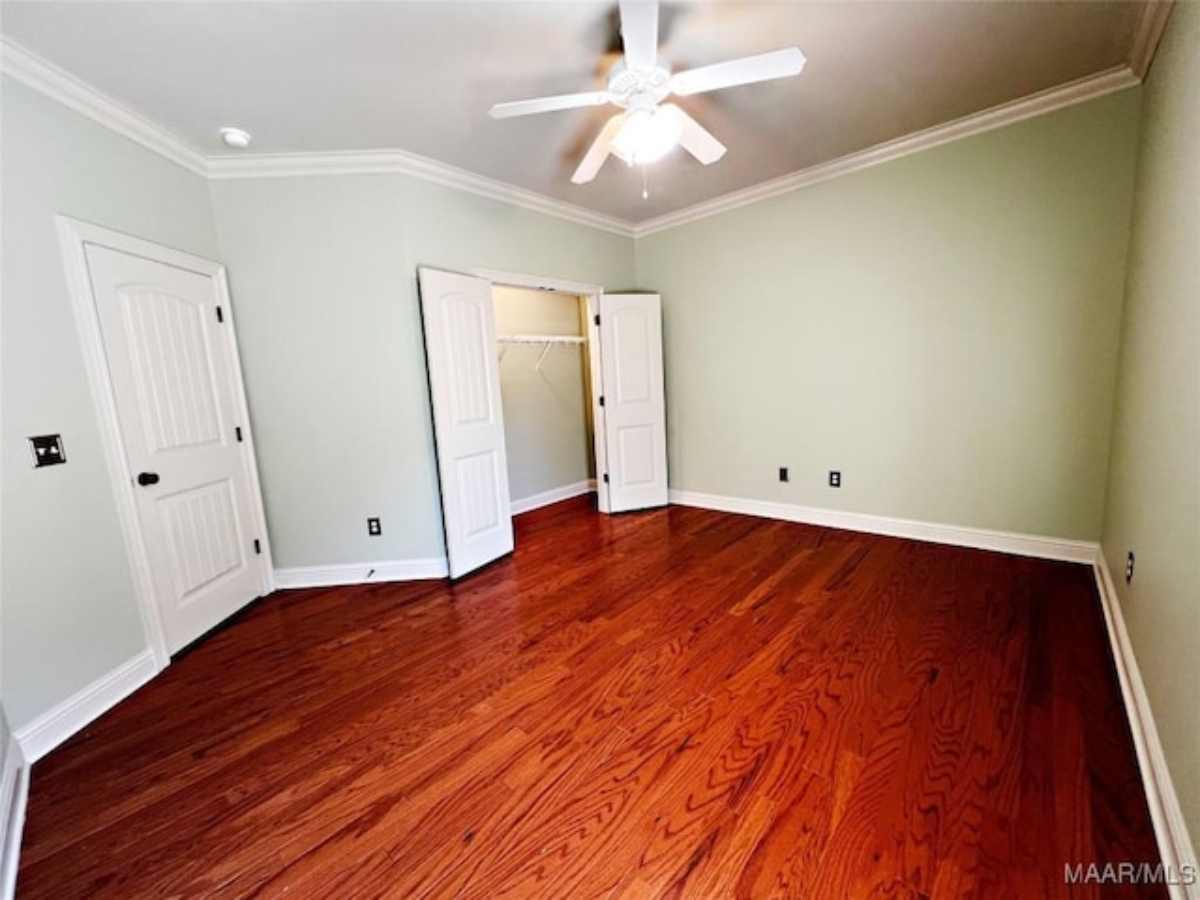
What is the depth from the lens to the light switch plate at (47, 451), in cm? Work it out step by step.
Edge pixels: (43, 434), (51, 466)
Real span across the line of sight ≈ 13.0 cm
Span in pixels = √((51 - 43)² + (466 - 434)²) = 33 px
Focal length ≈ 470 px
Distance = focal length · real span / span in pixels = 470 · 13.0 / 33 = 185.2 cm
